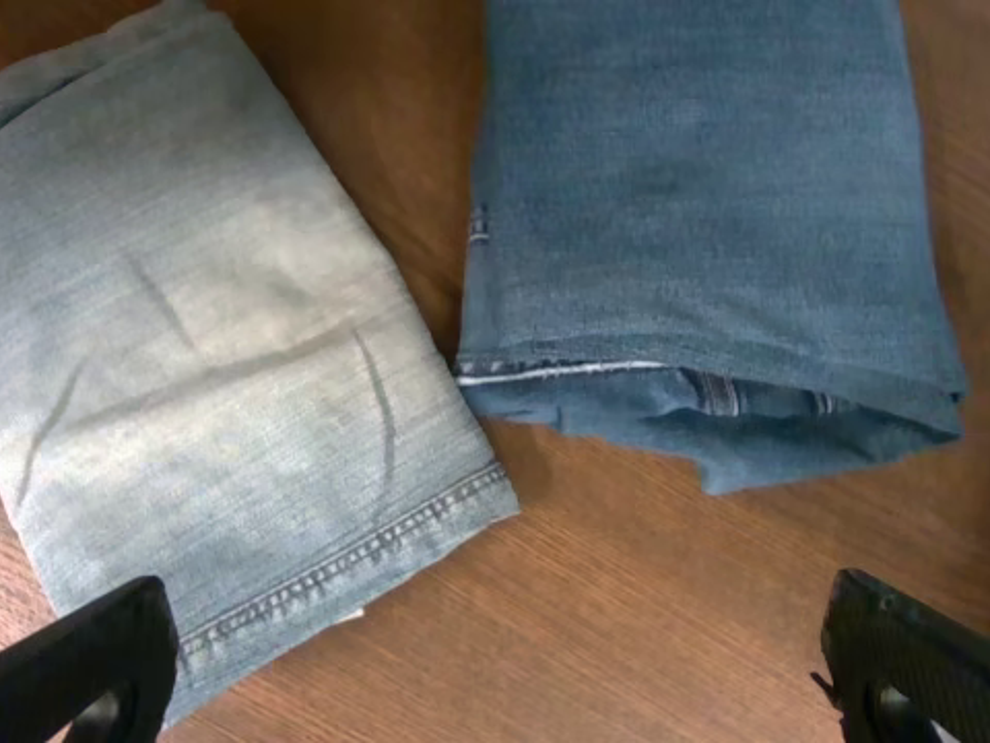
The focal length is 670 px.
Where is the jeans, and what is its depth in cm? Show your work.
Position in the image: (240, 453)
Edges: (4, 73), (335, 620)
Span in the image = sqrt((335 - 4)**2 + (620 - 73)**2) = 639 px
Real span ~ 23.8 cm
Distance = focal length * real span / span in the image = 670 * 23.8 / 639 = 25.0 cm
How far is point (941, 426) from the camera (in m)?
0.264
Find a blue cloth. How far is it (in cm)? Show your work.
Position in the image: (706, 320)
Edges: (471, 246), (929, 246)
Span in the image = 929 - 471 = 458 px
Real span ~ 18.0 cm
Distance = focal length * real span / span in the image = 670 * 18.0 / 458 = 26.3 cm
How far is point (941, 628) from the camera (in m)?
0.074
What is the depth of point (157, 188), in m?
0.254
